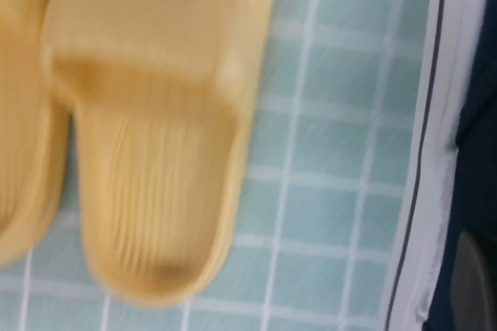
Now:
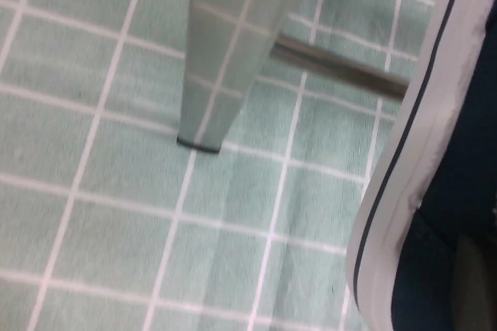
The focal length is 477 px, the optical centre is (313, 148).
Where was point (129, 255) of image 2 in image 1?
out of view
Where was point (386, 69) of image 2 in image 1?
out of view
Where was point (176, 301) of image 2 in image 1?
out of view
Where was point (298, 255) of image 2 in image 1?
out of view
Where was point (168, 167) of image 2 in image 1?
out of view
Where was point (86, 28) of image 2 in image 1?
out of view
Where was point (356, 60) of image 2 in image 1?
out of view
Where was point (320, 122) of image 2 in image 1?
out of view
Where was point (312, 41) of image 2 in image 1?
out of view
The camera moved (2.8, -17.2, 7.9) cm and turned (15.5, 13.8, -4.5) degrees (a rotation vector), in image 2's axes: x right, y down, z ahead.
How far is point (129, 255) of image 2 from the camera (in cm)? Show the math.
Match in image 1: out of view, so can't triangulate
Depth by eye ~ 22.6 cm
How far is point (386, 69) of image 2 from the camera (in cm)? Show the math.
Match in image 1: out of view, so can't triangulate
Depth by eye ~ 28.2 cm
